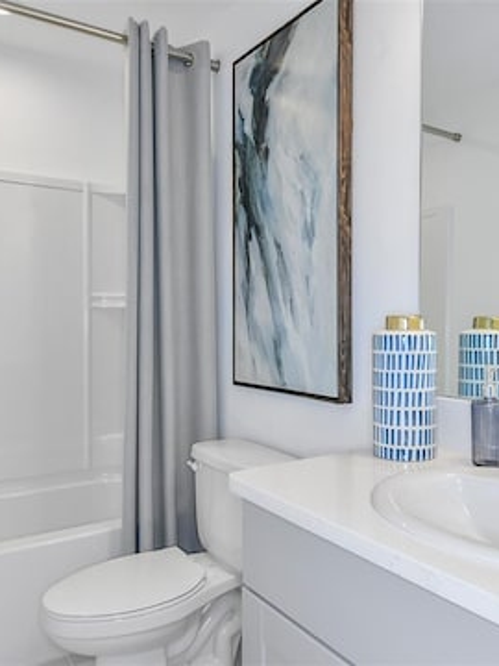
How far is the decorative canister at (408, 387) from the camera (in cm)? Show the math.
Edges: (404, 314), (404, 462)
True size ≈ 31.9 cm
Size in pixels = 462 - 314 = 148 px
Focal length ≈ 580 px
Distance = focal length * true size / size in pixels = 580 * 31.9 / 148 = 125.0 cm
